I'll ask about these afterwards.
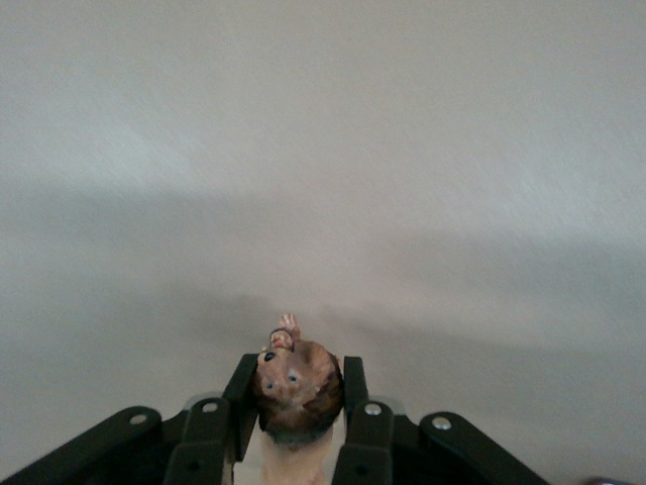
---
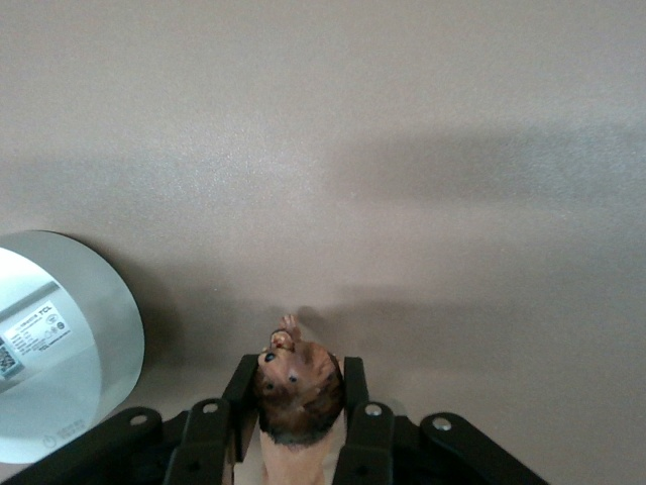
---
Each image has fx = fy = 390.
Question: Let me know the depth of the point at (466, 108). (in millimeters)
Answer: 179 millimeters.

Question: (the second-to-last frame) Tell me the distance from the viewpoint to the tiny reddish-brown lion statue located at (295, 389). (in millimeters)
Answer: 126 millimeters.

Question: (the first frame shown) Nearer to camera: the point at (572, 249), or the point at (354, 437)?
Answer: The point at (354, 437).

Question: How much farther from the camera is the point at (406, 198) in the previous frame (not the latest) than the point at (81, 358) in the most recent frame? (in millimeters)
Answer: 37 millimeters.

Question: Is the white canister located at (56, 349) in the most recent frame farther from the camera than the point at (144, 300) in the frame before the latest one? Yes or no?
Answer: No.

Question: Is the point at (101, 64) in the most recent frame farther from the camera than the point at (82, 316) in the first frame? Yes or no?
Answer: No.

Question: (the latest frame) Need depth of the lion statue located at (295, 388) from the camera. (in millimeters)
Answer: 128 millimeters.

